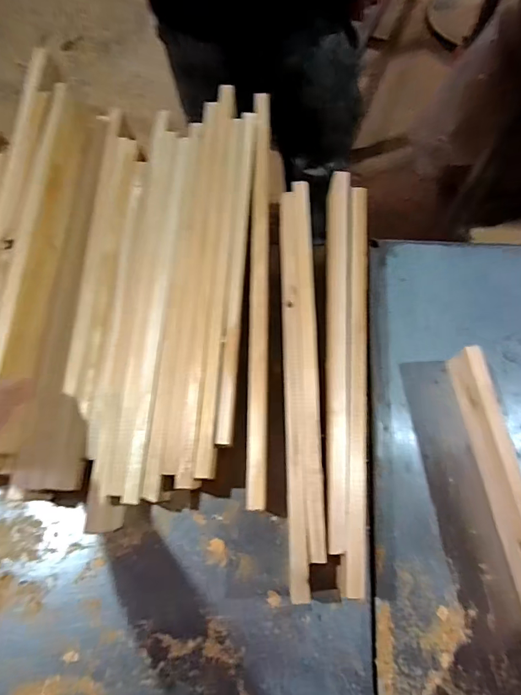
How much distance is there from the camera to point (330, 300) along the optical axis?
54.4cm

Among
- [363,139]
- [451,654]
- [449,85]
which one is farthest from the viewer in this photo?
[363,139]

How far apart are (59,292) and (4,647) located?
1.398 feet

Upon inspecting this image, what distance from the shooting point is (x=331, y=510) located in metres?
0.44

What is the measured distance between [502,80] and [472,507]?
39.48 inches

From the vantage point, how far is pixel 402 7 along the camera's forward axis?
1731 mm

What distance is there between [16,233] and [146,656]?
517 mm

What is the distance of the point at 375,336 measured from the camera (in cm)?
57.6

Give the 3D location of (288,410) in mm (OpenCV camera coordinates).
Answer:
(33, 74, 481)

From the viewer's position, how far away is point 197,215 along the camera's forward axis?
0.57 meters

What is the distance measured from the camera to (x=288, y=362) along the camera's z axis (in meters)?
0.50

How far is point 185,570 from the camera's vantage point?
19.15 inches

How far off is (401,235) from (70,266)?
1182 mm

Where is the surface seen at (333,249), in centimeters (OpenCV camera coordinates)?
(10.2, -13.7, 56.8)

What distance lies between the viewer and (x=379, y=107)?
63.93 inches

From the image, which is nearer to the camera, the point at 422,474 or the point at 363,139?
the point at 422,474

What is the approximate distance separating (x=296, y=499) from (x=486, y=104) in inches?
43.04

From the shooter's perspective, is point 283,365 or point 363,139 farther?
point 363,139

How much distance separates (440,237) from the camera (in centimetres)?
124.7

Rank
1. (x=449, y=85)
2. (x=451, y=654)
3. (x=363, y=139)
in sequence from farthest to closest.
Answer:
1. (x=363, y=139)
2. (x=449, y=85)
3. (x=451, y=654)

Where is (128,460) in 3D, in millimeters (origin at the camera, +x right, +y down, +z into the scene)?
(-151, 129, 467)

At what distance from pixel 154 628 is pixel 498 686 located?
0.39 metres
